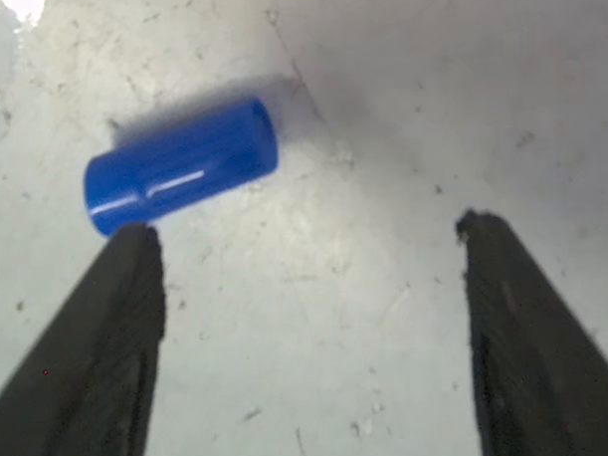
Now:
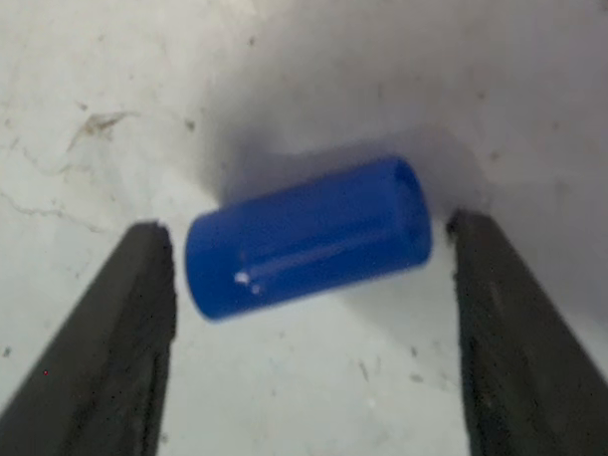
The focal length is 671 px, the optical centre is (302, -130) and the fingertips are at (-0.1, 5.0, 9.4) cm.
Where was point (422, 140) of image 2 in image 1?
out of view
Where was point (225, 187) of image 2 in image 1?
[76, 43]
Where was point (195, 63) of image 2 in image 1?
out of view
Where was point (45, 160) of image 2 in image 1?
out of view
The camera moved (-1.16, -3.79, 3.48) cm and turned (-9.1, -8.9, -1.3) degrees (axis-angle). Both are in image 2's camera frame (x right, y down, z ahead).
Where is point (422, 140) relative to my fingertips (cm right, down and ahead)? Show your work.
Same point in image 1: out of view, so can't triangulate
Estimated depth ~ 9.5 cm
Right of the camera ~ 1.7 cm
Down from the camera ~ 3.6 cm
Offset = (right, down, depth) - fingertips = (1.7, 3.6, 9.5) - (-0.1, 5.0, 9.4) = (1.8, -1.4, 0.1) cm
Between the fingers? maybe
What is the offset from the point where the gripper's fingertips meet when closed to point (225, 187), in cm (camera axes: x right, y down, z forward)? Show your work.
Same point in image 1: (76, 43)
Lens distortion: small
Corrected for the turn = (76, 43) rotated by (9.1, 8.9, 1.3) degrees = (189, -75)
Shift in y = -75 - 187 = -262 px
Pixels from centre = -75 - (-130) = 55 px
Depth = (focal length * move down - pixels from centre * move ahead) / shift = (671 * (-3.79) - 55 * 3.48) / (-262) = (-2543.09 - 191.4) / (-262) = -2734.49 / (-262) = 10.4 cm
Right of the camera ~ -1.2 cm
Down from the camera ~ 4.6 cm
Offset = (right, down, depth) - fingertips = (-1.2, 4.6, 10.4) - (-0.1, 5.0, 9.4) = (-1.1, -0.4, 1.0) cm
Between the fingers? maybe
